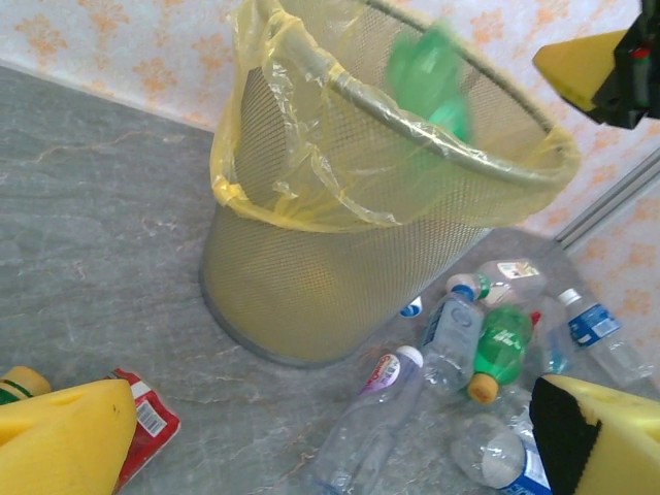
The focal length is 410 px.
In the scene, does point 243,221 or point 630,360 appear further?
point 630,360

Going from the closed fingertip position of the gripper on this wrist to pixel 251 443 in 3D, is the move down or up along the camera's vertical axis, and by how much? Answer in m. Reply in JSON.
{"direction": "down", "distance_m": 0.132}

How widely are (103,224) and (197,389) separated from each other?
206 millimetres

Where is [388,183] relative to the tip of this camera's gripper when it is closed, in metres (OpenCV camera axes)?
(0.034, -0.071, 0.134)

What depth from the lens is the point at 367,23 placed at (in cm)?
38.6

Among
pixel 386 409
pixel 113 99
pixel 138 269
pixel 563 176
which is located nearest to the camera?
pixel 563 176

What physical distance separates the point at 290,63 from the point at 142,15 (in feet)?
1.469

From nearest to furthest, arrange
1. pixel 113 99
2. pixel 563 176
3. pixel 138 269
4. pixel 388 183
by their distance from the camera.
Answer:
pixel 388 183 → pixel 563 176 → pixel 138 269 → pixel 113 99

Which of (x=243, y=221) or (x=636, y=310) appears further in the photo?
(x=636, y=310)

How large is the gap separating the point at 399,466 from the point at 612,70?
366 mm

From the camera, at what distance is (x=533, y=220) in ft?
2.984

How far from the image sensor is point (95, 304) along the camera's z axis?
0.366m

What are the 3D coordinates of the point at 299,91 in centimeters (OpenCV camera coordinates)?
(-1.3, -8.3, 21.3)

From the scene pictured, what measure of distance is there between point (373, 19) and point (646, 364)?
0.624m

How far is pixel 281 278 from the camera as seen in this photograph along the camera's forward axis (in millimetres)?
322

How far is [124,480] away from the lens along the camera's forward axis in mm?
260

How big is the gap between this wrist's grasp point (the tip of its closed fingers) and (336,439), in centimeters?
27.3

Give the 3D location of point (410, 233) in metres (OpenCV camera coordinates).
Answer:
(0.056, -0.010, 0.263)

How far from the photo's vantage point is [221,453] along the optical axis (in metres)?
0.330

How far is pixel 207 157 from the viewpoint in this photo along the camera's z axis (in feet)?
1.888

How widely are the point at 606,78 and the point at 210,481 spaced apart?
39.8cm

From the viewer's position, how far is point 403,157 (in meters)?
0.216

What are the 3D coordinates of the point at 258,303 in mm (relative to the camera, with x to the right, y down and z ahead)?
(-58, 48, 353)

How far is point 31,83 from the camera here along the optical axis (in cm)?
52.4

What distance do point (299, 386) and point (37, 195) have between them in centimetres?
33.3

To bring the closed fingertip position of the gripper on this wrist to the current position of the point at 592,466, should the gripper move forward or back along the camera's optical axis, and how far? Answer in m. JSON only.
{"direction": "back", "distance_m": 0.022}
